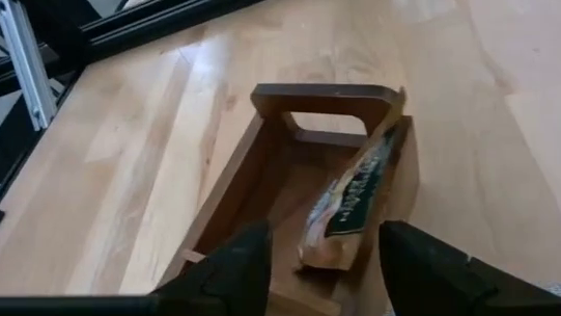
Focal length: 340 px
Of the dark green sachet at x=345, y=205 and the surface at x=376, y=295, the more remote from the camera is the surface at x=376, y=295.
